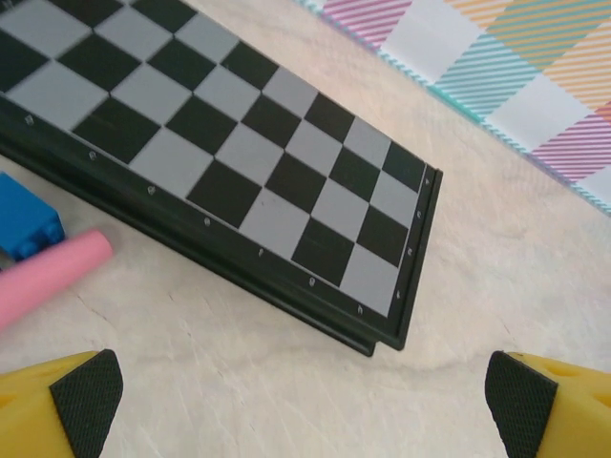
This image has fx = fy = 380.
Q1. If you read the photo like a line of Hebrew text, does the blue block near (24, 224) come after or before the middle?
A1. After

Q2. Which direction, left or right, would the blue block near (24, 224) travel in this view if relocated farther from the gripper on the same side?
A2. Left

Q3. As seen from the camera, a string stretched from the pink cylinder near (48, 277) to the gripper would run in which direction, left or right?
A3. Right

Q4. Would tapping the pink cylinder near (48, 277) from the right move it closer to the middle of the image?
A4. No

